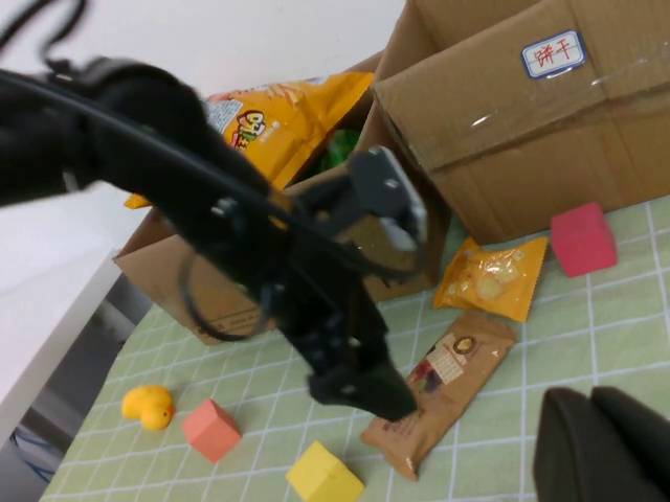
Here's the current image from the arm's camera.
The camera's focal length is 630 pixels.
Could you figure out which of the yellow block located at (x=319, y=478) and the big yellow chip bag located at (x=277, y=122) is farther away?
big yellow chip bag
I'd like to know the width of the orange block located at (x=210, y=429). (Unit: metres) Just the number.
0.049
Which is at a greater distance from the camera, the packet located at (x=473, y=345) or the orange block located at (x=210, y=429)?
orange block
